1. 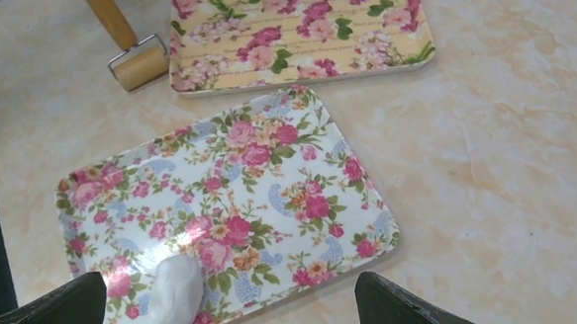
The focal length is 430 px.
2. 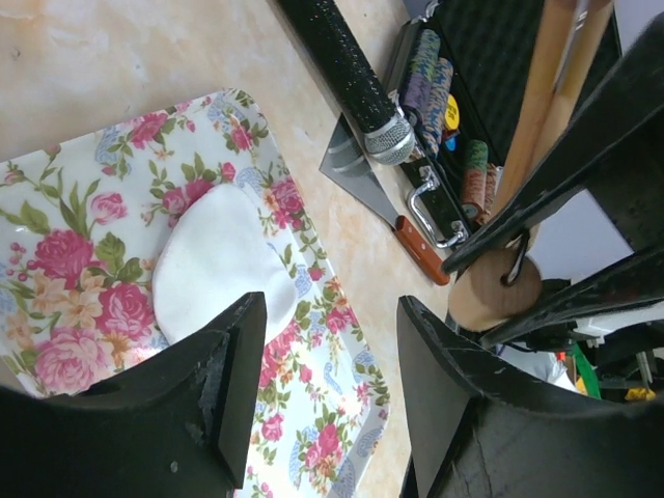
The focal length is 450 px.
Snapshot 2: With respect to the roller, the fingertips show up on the left side of the frame.
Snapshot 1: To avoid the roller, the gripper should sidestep right.
